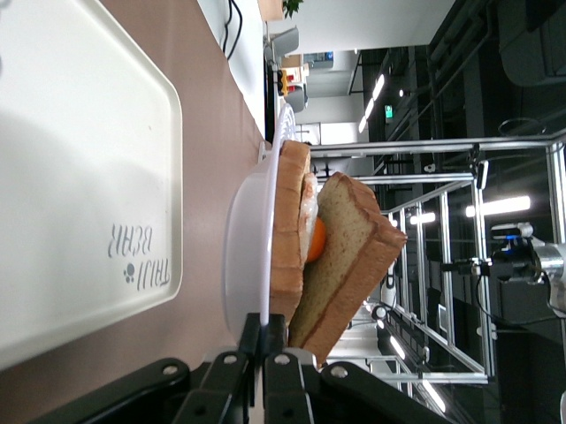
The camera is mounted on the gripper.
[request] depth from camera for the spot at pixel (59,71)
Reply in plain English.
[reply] I'd say 249 mm.
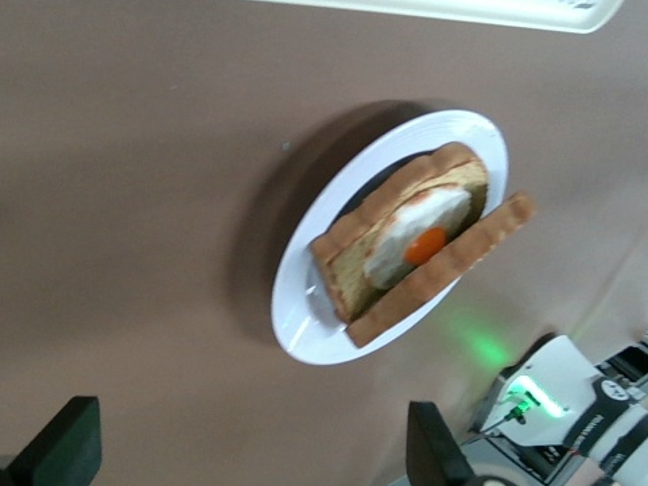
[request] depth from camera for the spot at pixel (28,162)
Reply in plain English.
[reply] I'd say 225 mm.
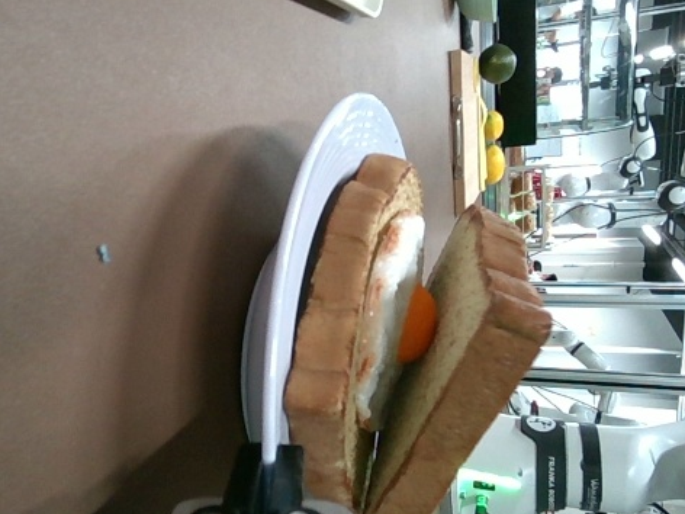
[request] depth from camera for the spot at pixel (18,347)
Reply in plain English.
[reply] I'd say 112 mm.
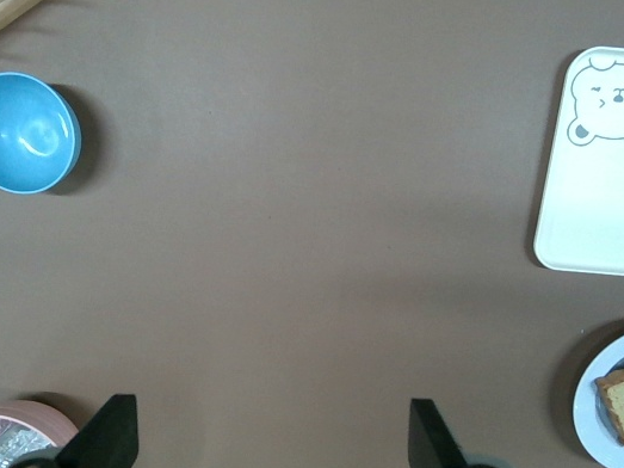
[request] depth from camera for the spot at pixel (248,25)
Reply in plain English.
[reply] I'd say 551 mm.
